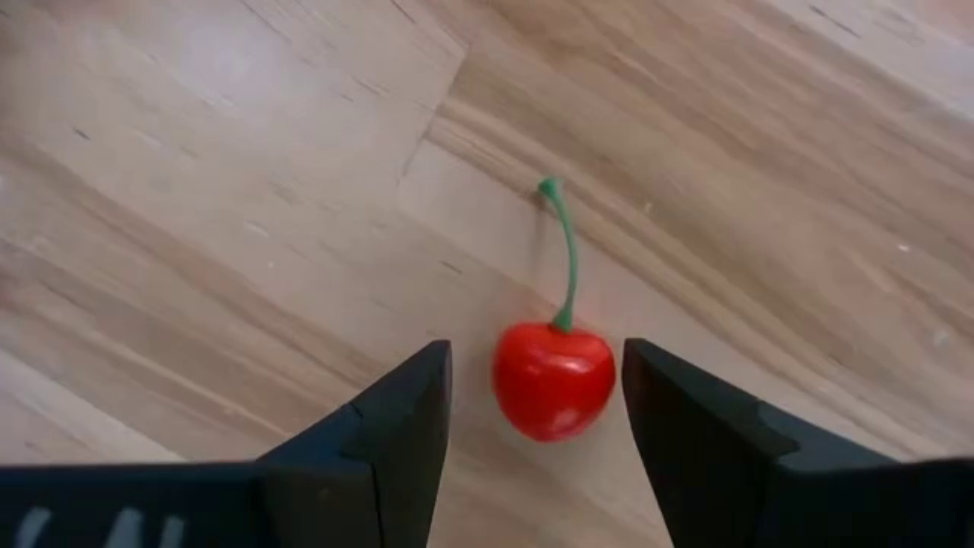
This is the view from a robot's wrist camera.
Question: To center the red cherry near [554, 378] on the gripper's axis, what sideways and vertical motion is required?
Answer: right by 0.002 m, down by 0.001 m

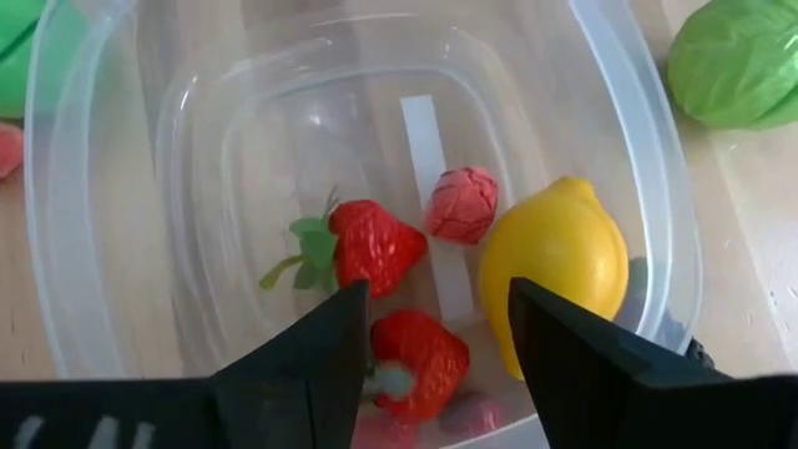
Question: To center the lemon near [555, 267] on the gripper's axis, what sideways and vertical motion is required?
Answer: right by 0.030 m, up by 0.007 m

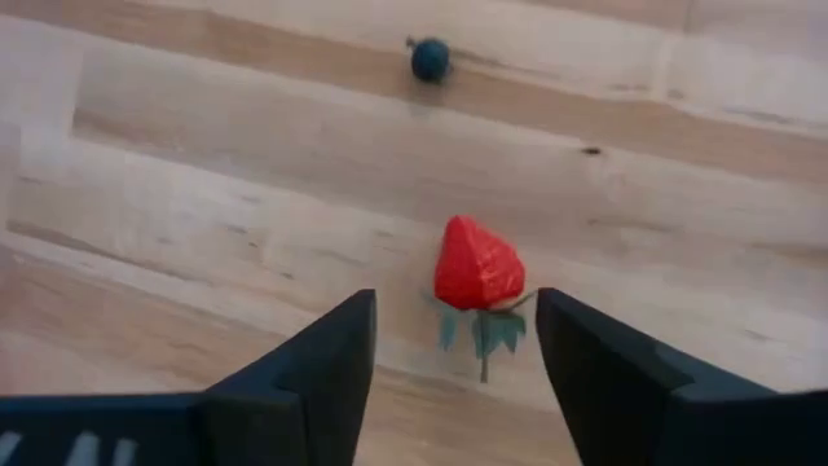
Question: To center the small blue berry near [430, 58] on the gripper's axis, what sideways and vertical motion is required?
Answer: left by 0.008 m, up by 0.062 m

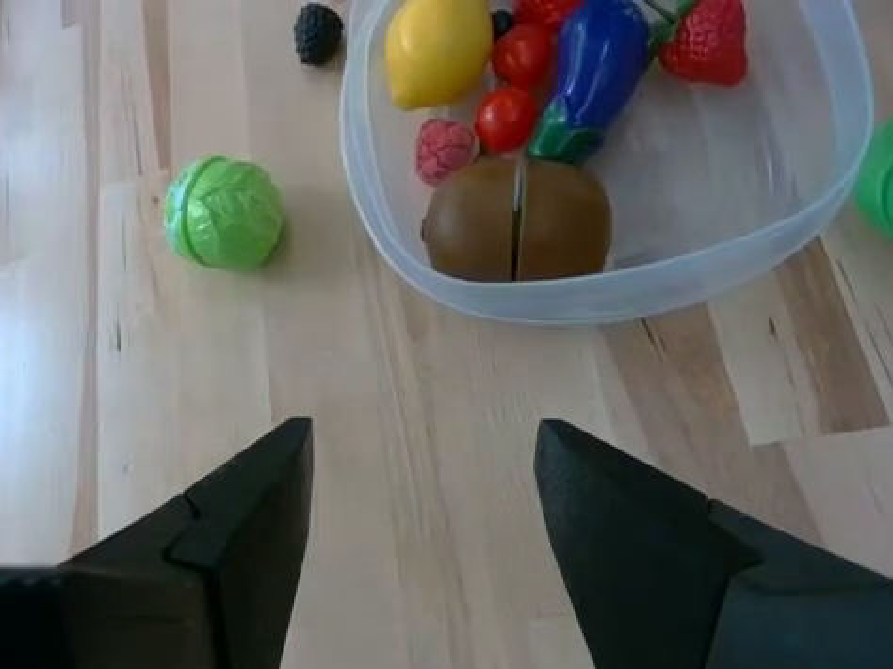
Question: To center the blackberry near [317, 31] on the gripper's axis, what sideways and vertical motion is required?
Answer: left by 0.042 m, up by 0.098 m

